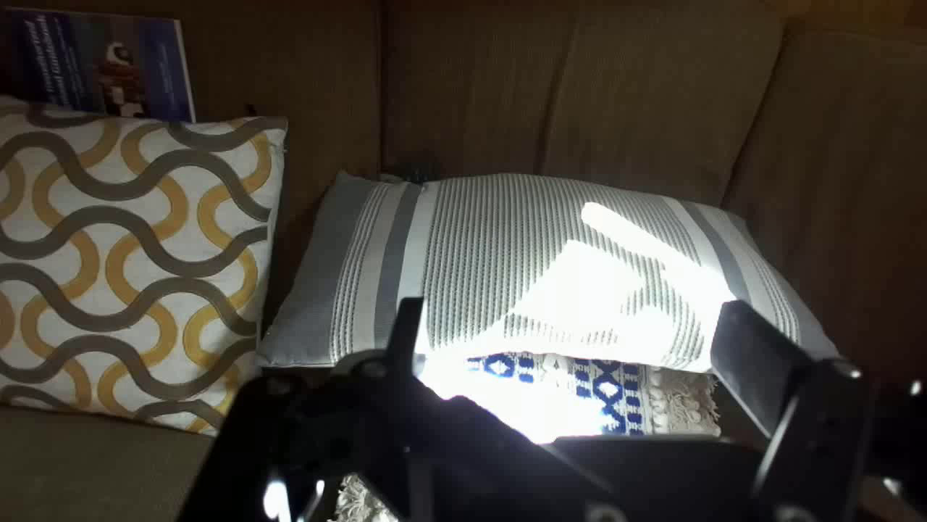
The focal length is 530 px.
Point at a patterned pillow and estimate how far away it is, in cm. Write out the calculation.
Position in the image: (137, 254)
Edges: (119, 416), (143, 119)
Span in the image = √((143 − 119)² + (416 − 119)²) = 298 px
True span ≈ 40.6 cm
Distance = focal length × true span ÷ span in the image = 530 × 40.6 ÷ 298 = 72.2 cm
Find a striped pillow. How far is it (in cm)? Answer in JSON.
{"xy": [506, 246], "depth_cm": 58.8}
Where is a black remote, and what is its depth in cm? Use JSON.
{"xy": [418, 173], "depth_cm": 79.4}
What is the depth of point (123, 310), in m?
0.703
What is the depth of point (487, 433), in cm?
8.9
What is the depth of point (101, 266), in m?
0.696
